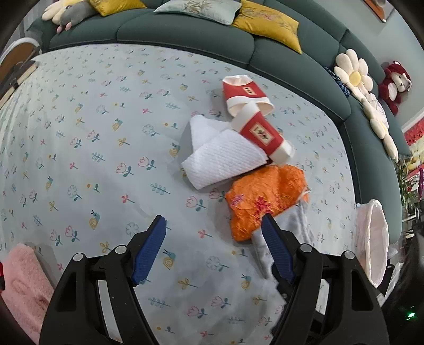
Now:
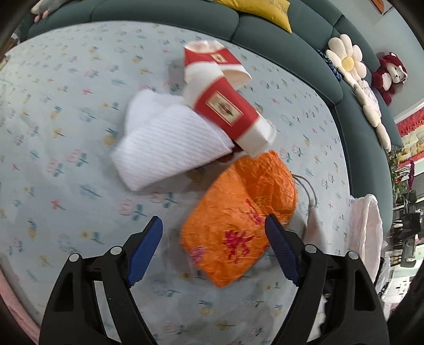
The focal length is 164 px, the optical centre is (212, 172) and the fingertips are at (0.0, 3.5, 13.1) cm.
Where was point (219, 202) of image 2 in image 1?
[255, 198]
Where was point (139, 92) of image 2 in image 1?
[193, 116]
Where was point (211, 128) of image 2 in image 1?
[253, 147]
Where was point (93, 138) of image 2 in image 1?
[159, 149]
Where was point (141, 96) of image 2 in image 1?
[197, 120]
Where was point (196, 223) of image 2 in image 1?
[239, 214]
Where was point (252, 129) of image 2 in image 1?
[279, 148]
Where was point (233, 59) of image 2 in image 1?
[260, 91]
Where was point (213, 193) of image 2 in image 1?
[249, 192]
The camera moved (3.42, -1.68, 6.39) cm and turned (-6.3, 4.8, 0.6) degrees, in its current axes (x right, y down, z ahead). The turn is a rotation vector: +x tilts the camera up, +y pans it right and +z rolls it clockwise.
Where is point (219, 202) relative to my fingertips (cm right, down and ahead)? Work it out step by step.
In image 1: (255, 198)
Lens distortion: too large to triangulate
Depth by eye ≈ 12.9 cm
Right of the camera = (x - centre x) × depth / focal length = (219 - 212) × 12.9 / 164 = 0.6 cm
Down from the camera = (y - centre y) × depth / focal length = (202 - 172) × 12.9 / 164 = 2.4 cm
From the fingertips = (right, down, depth) - fingertips = (0.6, 2.4, 12.9) - (0.0, 3.5, 13.1) = (0.6, -1.1, -0.2) cm
Between the fingers? maybe
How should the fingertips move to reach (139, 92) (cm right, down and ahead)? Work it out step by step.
In image 1: (193, 116)
Lens distortion: too large to triangulate
Depth by eye ≈ 15.3 cm
Right of the camera ≈ -8.1 cm
Down from the camera ≈ -8.9 cm
From the fingertips = (right, down, depth) - fingertips = (-8.1, -8.9, 15.3) - (0.0, 3.5, 13.1) = (-8.1, -12.4, 2.2) cm
Between the fingers? no
